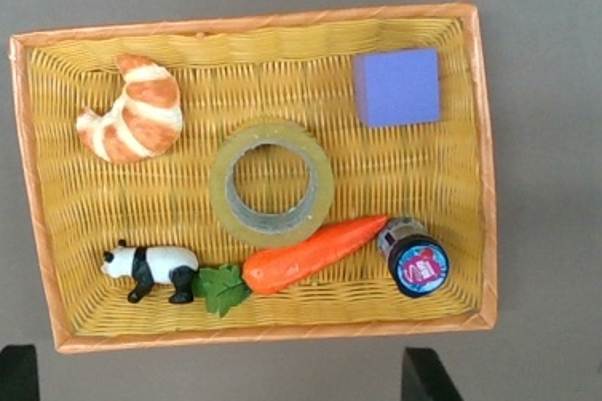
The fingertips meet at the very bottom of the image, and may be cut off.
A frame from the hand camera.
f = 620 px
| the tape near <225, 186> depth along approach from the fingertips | 15.3 inches |
